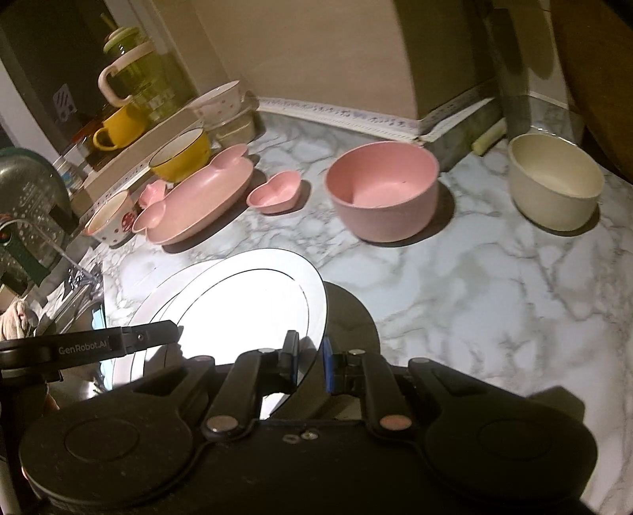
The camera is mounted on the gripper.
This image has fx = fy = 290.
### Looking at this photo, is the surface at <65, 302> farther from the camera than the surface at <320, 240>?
Yes

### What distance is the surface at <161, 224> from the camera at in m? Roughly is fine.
0.44

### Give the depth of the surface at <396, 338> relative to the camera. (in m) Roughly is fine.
0.22

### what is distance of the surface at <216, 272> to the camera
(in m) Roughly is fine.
0.22

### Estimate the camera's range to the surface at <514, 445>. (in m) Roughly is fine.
0.04

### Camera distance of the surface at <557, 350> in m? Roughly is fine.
0.16

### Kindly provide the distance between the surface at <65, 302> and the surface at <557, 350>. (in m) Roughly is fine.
0.78

